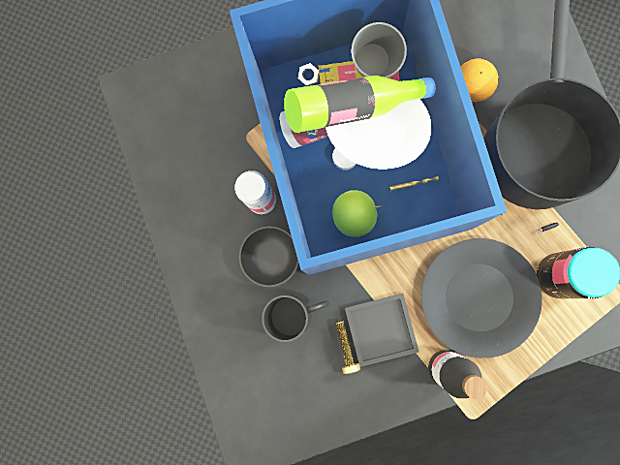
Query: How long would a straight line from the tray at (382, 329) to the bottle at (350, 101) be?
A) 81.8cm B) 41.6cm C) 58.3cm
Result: B) 41.6cm
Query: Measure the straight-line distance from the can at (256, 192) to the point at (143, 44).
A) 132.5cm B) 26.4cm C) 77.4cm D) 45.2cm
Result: A) 132.5cm
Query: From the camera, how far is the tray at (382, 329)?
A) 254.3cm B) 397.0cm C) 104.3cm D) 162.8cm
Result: C) 104.3cm
